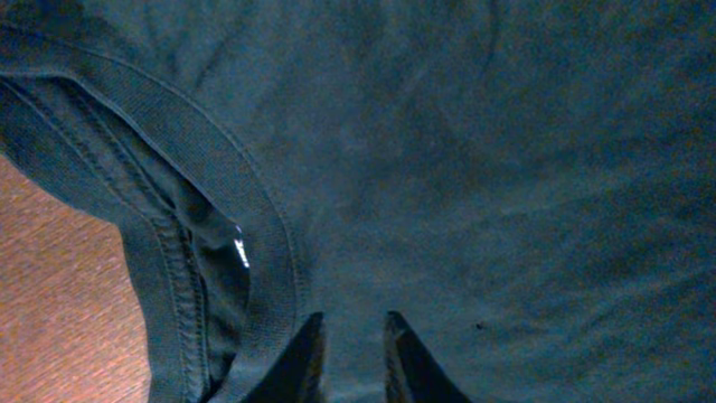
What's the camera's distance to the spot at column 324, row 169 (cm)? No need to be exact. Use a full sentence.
From the viewpoint of this photo, the spot at column 324, row 169 is 12 cm away.
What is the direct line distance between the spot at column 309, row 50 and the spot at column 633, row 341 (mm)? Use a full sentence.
The straight-line distance between the spot at column 309, row 50 and the spot at column 633, row 341 is 152 mm.
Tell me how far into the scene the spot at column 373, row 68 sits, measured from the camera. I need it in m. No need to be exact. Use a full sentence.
The distance from the camera to the spot at column 373, row 68 is 0.12 m.
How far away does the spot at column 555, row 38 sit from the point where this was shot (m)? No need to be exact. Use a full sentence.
The distance from the camera to the spot at column 555, row 38 is 0.11 m.
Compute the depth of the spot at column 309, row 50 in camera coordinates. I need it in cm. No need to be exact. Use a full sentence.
In camera coordinates, the spot at column 309, row 50 has a depth of 11 cm.
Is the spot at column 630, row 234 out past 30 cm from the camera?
no
